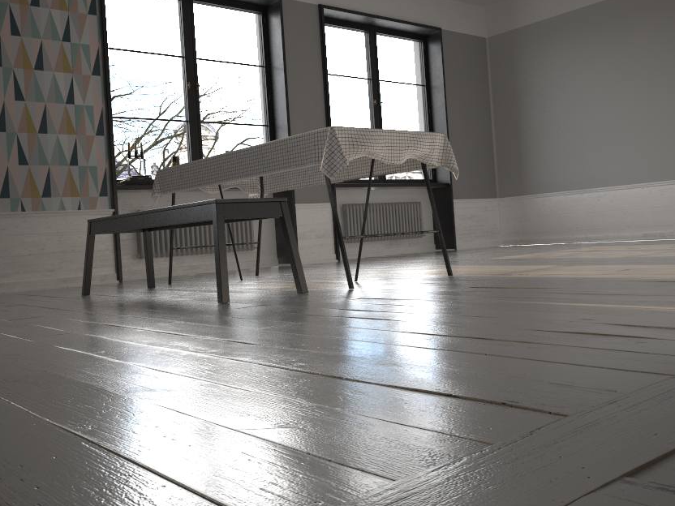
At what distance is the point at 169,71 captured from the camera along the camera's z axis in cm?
3993

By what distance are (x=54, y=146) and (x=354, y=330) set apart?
171 inches

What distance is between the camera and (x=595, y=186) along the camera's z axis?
7.96m

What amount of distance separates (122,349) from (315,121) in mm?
5511

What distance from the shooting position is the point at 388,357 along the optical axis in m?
1.50

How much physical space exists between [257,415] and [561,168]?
778 cm

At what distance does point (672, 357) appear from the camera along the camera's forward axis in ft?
4.28

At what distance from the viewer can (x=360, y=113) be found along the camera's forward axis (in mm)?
49038

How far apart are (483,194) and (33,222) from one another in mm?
5351

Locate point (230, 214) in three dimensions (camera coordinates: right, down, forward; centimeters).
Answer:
(-48, -17, 319)

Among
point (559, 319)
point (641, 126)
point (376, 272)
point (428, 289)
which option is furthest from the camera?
point (641, 126)

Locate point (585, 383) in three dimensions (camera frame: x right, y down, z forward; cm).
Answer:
(39, 21, 115)

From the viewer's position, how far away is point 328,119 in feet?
23.7

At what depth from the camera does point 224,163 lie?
164 inches

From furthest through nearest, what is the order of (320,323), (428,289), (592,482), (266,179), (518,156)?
(518,156), (266,179), (428,289), (320,323), (592,482)

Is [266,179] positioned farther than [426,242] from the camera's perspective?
No

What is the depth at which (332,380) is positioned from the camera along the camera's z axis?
1.31 meters

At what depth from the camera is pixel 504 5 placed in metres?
8.71

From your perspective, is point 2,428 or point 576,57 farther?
point 576,57

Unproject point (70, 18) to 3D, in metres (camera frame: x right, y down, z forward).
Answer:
(-2.11, -1.86, 5.62)

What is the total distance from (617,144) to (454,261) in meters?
3.26

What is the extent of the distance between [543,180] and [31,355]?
742 centimetres

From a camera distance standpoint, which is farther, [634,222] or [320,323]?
[634,222]
